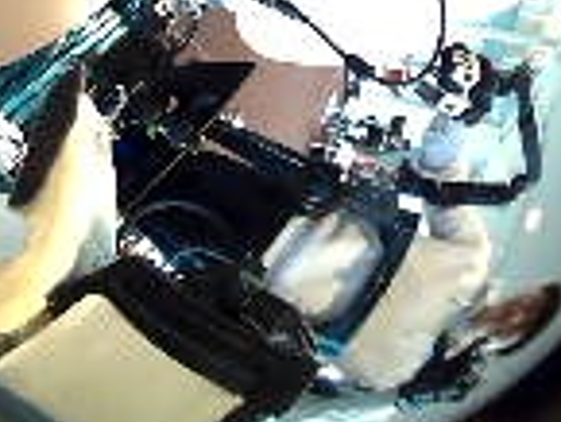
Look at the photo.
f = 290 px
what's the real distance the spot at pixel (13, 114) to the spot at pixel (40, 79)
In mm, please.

71

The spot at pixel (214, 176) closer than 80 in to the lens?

yep

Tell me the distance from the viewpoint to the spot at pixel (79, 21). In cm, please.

25.4

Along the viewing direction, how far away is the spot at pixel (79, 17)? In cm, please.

25.1

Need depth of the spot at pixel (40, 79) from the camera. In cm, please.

32.9

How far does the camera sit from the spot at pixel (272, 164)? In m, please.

0.848

